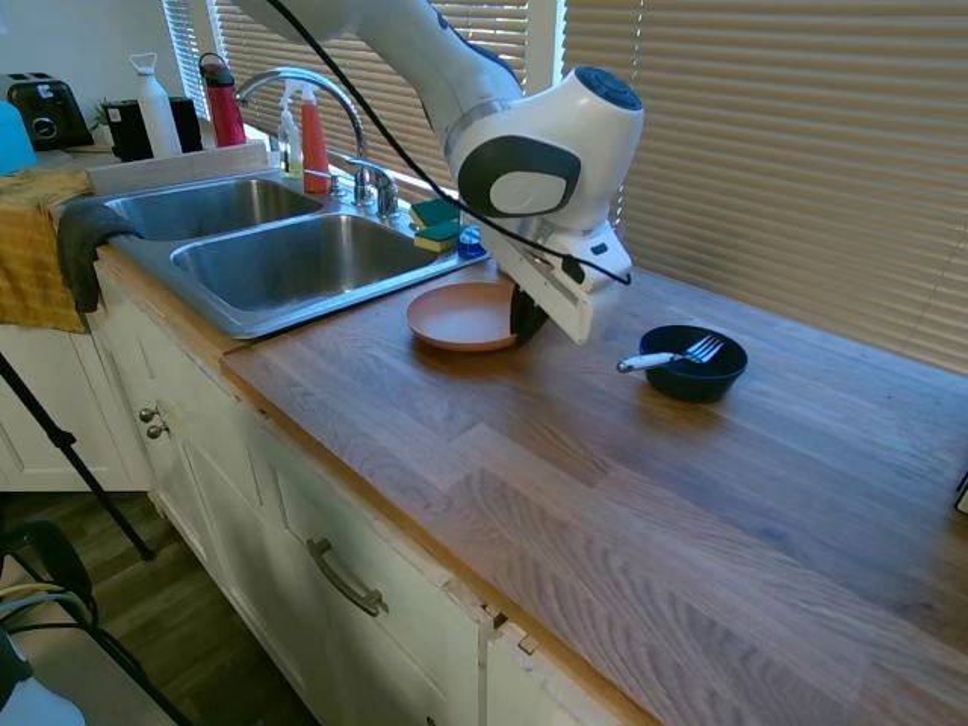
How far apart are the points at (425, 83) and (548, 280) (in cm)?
23.1
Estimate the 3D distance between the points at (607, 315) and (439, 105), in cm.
26.1
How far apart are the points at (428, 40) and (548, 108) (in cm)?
12.1
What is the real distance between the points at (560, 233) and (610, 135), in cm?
10.7
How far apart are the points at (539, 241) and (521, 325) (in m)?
0.159
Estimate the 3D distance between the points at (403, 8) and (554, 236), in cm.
23.5
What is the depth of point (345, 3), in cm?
36.5
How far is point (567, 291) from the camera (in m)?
0.630
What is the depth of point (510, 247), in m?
0.679
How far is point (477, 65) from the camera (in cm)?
53.7
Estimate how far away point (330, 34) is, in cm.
39.4
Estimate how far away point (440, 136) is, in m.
0.538
